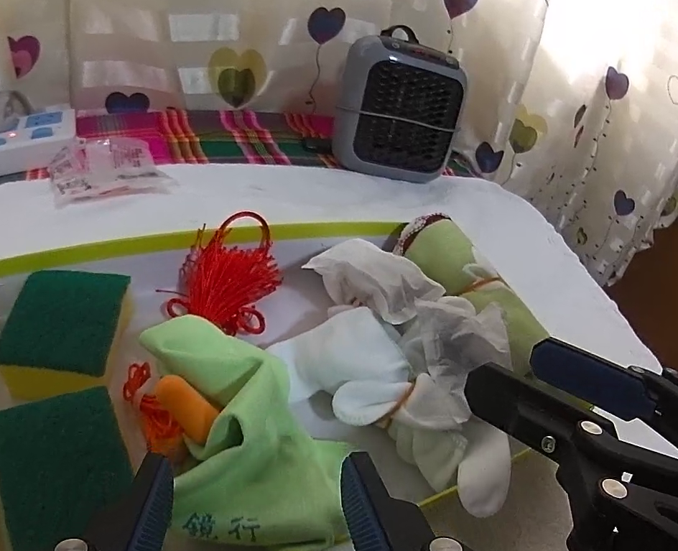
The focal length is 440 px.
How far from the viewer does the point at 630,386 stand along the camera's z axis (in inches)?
5.65

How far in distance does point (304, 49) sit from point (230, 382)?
1.320 ft

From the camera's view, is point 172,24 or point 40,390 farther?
point 172,24

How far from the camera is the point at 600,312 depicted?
359 mm

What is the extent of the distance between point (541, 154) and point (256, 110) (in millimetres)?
455

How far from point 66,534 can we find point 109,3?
410 millimetres

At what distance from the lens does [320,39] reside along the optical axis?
423mm

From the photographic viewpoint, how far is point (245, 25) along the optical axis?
391mm

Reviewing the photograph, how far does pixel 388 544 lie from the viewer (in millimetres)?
75

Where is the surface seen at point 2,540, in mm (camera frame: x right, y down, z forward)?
(-100, 78, 87)

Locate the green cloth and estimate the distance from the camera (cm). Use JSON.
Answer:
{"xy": [257, 435], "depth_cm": 11.5}

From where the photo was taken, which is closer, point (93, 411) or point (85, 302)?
point (93, 411)

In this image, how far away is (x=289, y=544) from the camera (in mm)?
110

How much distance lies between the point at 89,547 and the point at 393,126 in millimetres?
382

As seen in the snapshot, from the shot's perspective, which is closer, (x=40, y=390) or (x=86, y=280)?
(x=40, y=390)

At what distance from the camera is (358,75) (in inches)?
13.91

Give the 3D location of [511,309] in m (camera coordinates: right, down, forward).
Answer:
(0.090, 0.014, 0.218)

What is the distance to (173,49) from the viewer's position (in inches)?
14.79
